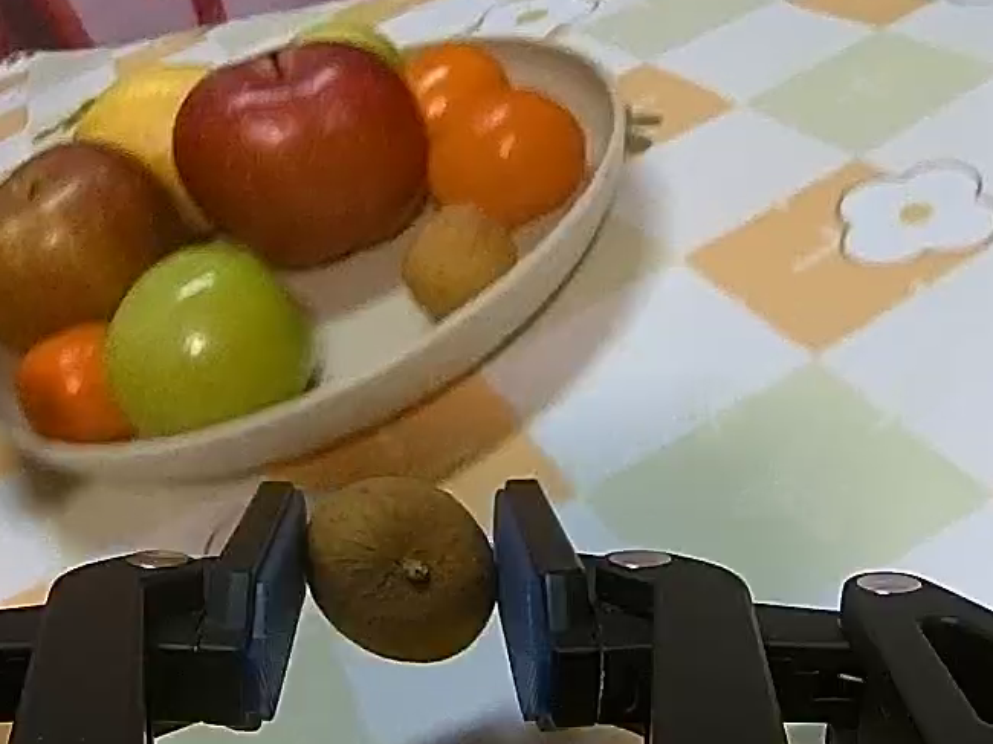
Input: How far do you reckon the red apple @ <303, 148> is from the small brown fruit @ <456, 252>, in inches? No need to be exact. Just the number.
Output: 2
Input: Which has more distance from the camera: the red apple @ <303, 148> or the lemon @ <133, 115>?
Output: lemon
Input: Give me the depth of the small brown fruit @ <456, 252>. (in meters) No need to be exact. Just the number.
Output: 0.27
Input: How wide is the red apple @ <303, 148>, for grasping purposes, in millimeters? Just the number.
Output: 65
